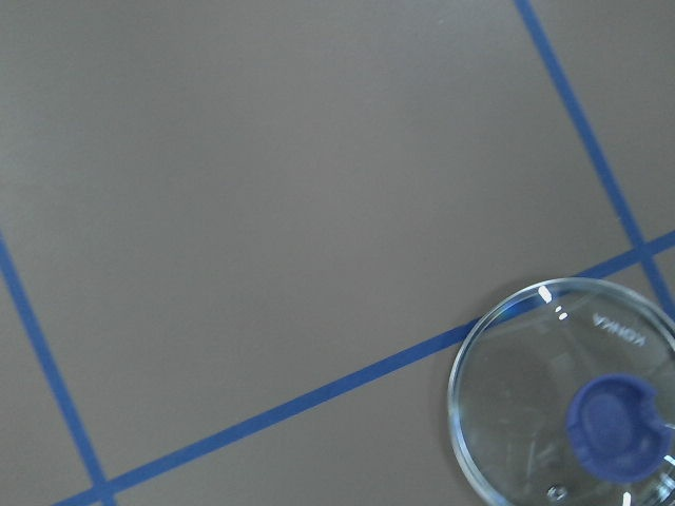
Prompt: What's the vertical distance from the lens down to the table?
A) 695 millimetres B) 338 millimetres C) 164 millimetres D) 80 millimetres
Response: B)

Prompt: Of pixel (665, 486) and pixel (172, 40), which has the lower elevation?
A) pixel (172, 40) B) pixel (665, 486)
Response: A)

